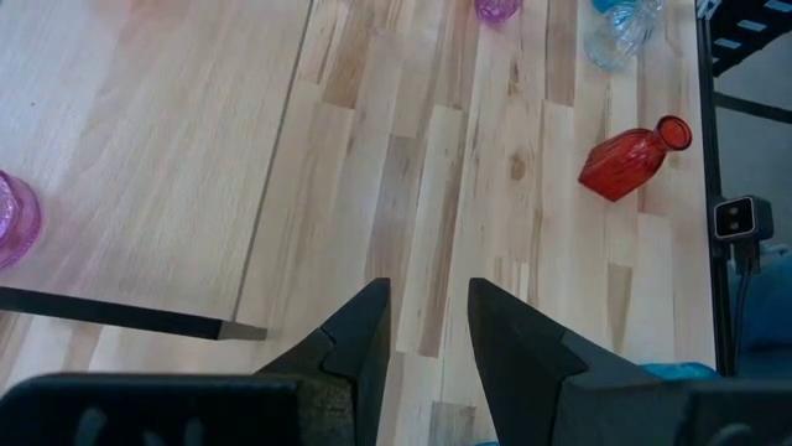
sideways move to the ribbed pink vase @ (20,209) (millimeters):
224 to the left
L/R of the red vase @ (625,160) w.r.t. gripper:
right
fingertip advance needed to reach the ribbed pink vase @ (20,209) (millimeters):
116
